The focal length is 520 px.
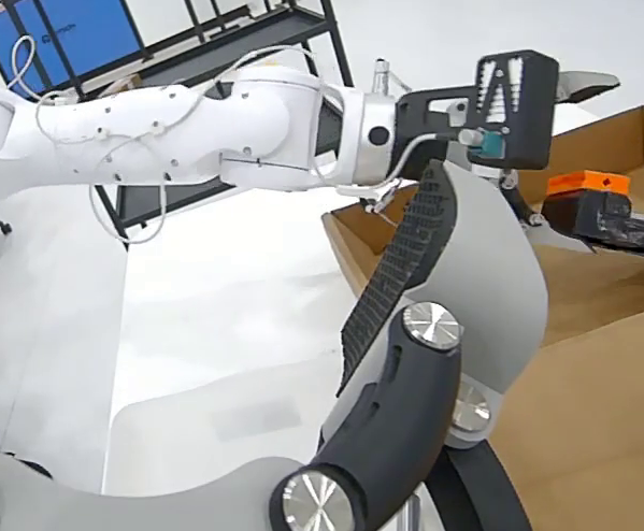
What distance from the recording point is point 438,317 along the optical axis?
3.56 inches

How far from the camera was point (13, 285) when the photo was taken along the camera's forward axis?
1.86m

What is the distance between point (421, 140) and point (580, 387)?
6.73 inches

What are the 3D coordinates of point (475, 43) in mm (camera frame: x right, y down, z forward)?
(677, -971, 2391)

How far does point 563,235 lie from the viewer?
43.8cm

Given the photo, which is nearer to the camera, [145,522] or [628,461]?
[145,522]

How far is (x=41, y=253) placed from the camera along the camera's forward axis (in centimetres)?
199.8

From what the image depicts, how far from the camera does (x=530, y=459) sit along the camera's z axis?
34.5 cm

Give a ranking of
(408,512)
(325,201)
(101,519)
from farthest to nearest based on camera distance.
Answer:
(325,201), (408,512), (101,519)

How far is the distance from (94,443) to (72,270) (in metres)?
0.80

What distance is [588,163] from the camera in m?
0.57

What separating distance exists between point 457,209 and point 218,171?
33.5cm

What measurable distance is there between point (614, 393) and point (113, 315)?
1502mm

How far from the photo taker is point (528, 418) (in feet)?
1.17

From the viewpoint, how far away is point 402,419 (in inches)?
3.17

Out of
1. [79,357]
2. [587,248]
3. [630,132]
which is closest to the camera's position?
[587,248]

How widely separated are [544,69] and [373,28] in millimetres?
2857

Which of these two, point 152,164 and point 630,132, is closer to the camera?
point 152,164

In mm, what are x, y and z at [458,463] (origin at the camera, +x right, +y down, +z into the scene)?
(19, 30, 94)

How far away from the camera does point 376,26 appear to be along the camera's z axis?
2.92m

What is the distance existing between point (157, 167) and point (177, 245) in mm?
281

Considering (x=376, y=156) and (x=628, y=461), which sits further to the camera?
(x=376, y=156)

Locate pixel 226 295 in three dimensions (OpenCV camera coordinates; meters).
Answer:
(-0.108, 0.035, 0.576)
